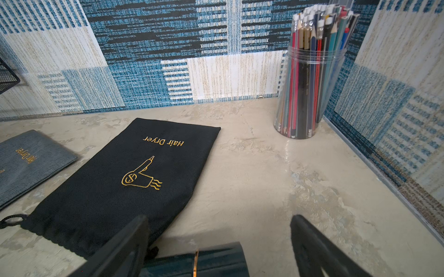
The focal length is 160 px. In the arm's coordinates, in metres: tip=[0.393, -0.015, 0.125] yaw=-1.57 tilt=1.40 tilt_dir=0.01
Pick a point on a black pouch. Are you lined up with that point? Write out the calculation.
Black pouch: at (124, 182)
Where the gripper would land if lowered straight down: (224, 262)
Error right in the image ~ -0.166 m
Error up in the image ~ 0.119 m
Image right, in the arm's axes = (cos(yaw), sin(yaw)) = (cos(-1.57), sin(-1.57)) = (0.001, -1.000)
Image up, in the arm's axes = (-sin(yaw), cos(yaw)) = (1.000, 0.001)
Move = error right * image right + error up * image up = -0.166 * (0.001, -1.000) + 0.119 * (1.000, 0.001) = (0.119, 0.166) m
Goal = tip + move = (0.393, -0.015) + (0.119, 0.166) = (0.512, 0.151) m
Length of the move = sqrt(0.119**2 + 0.166**2) = 0.204 m
Lined up (within 0.02 m)? 0.204 >= 0.02, so no
